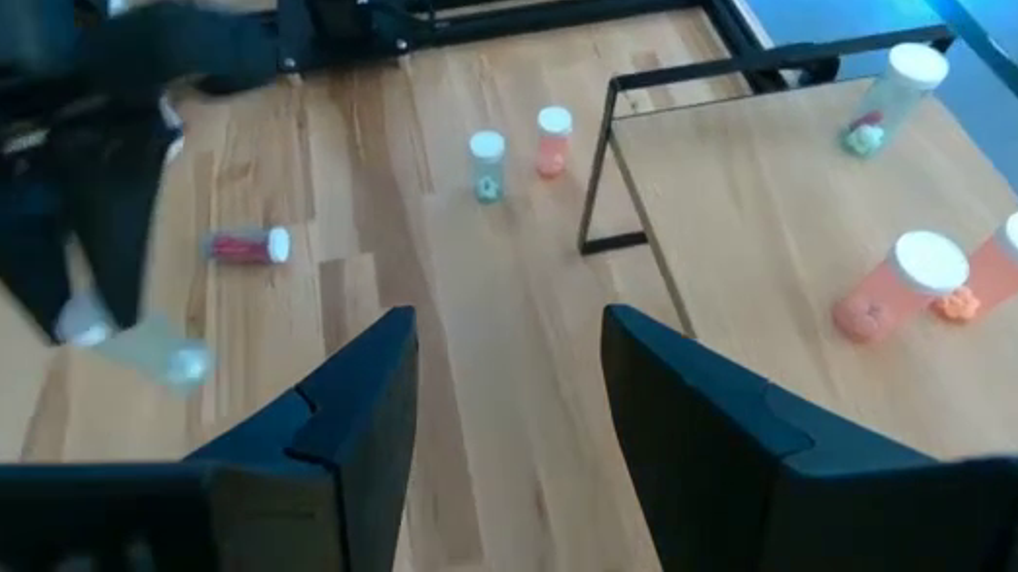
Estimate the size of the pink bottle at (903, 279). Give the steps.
Real span ≈ 6.4 cm
Endpoints: (838, 325), (955, 244)
Apparent span = √((955 - 838)² + (325 - 244)²) = 142 px
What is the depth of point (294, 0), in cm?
63.2
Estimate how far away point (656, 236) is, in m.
0.330
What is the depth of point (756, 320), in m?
0.302
